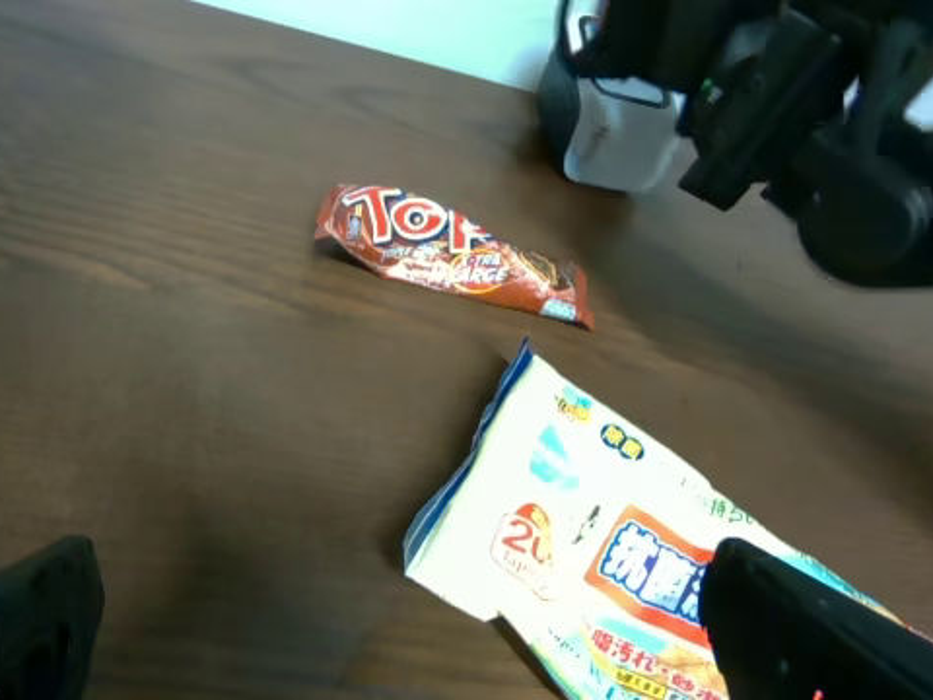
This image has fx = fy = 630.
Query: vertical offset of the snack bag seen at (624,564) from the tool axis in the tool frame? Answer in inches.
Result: Shift 3.9 inches down.
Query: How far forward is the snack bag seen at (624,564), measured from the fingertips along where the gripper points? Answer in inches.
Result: About 4.0 inches along the axis.
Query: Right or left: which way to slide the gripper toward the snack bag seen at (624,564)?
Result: right
